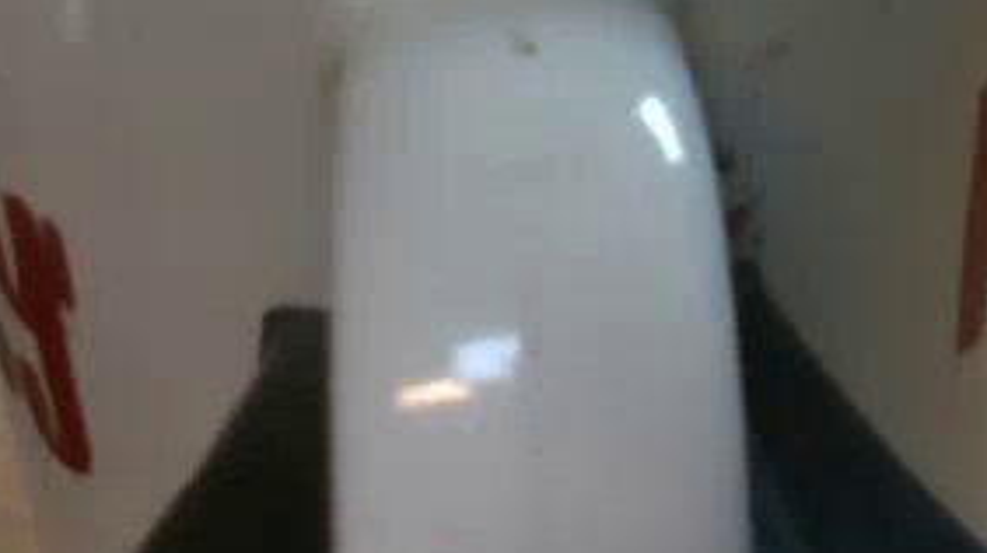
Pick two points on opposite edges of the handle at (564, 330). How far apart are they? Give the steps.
Physical size ≈ 1.7 cm
Edge pixels: (334, 330), (733, 330)
Apparent size = 733 - 334 = 399 px
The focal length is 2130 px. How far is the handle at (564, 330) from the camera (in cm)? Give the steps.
Depth = focal length × physical size / apparent size = 2130 × 1.7 / 399 = 9.1 cm
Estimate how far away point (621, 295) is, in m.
0.090
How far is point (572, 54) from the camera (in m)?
0.102
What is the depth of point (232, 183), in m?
0.127
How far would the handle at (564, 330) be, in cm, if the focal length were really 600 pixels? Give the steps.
Depth = focal length × physical size / apparent size = 600 × 1.7 / 399 = 2.6 cm
